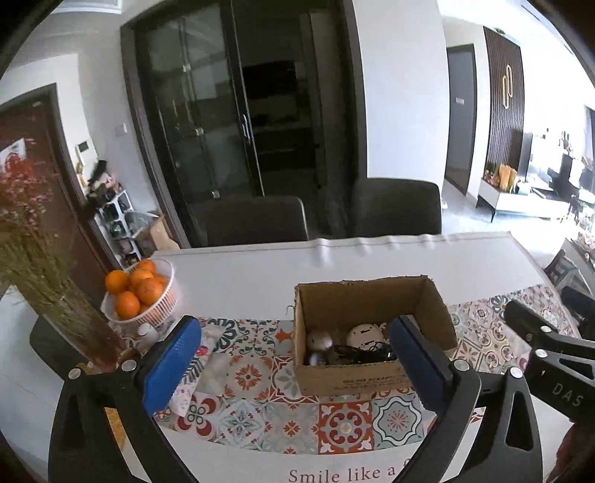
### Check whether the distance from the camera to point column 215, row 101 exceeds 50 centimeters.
Yes

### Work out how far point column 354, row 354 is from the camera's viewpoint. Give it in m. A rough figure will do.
0.36 meters

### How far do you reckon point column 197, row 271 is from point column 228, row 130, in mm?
1118 millimeters

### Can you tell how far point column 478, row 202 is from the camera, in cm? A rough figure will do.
209 centimeters

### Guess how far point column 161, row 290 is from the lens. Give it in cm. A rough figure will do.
50 centimeters

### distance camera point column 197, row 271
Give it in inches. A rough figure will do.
26 inches

